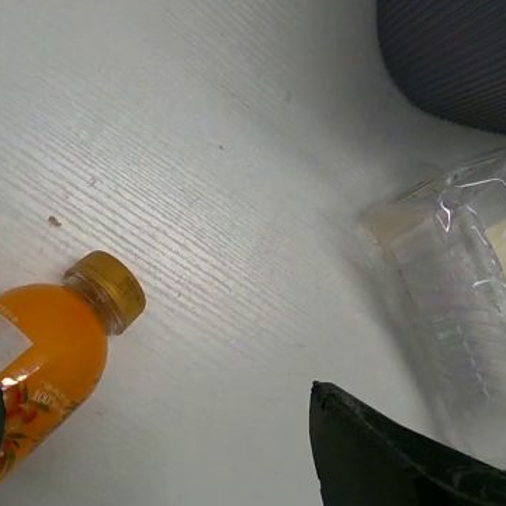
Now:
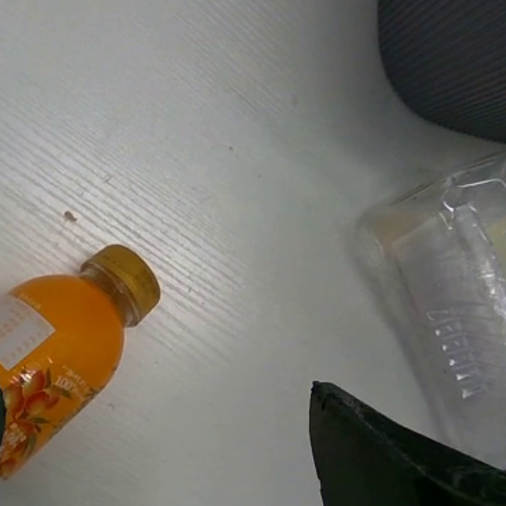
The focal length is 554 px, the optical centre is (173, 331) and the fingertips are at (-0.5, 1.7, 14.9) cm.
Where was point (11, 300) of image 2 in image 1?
out of view
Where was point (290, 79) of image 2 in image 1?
[284, 74]
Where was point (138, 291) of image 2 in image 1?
[121, 300]
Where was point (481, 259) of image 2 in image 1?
[480, 262]
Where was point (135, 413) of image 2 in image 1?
[124, 420]
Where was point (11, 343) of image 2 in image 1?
out of view
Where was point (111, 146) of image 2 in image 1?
[96, 148]
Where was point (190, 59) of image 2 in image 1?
[178, 56]
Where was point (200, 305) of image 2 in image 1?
[190, 310]
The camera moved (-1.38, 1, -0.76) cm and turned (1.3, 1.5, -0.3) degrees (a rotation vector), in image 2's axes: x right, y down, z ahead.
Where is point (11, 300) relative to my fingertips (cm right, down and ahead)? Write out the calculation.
Same point in image 1: out of view, so can't triangulate
Depth ≈ 23.9 cm
Right of the camera = (x - centre x) * depth / focal length = (11 - 173) * 23.9 / 554 = -7.0 cm
Down from the camera = (y - centre y) * depth / focal length = (300 - 331) * 23.9 / 554 = -1.3 cm
Offset = (right, down, depth) - fingertips = (-7.0, -1.3, 23.9) - (-0.5, 1.7, 14.9) = (-6.5, -3.0, 9.0) cm
Is that point where the fingertips would close? no
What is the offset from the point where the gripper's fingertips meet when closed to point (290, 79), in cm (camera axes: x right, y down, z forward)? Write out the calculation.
Same point in image 1: (284, 74)
Lens distortion: small
Without the rotation = (284, 74) rotated by (-1.3, -1.5, 0.3) degrees = (269, 91)
Parallax in x = 269 - 290 = -21 px
Pixels from centre = 269 - 173 = 96 px
Depth = (focal length * move right - pixels from centre * move ahead) / parallax = (554 * (-1.38) - 96 * (-0.76)) / (-21) = (-764.52 - (-72.96)) / (-21) = -691.56 / (-21) = 32.9 cm
Right of the camera = (x - centre x) * depth / focal length = (290 - 173) * 32.9 / 554 = 6.9 cm
Down from the camera = (y - centre y) * depth / focal length = (79 - 331) * 32.9 / 554 = -15.0 cm
Offset = (right, down, depth) - fingertips = (6.9, -15.0, 32.9) - (-0.5, 1.7, 14.9) = (7.4, -16.7, 18.0) cm
Is that point where the fingertips would close? no
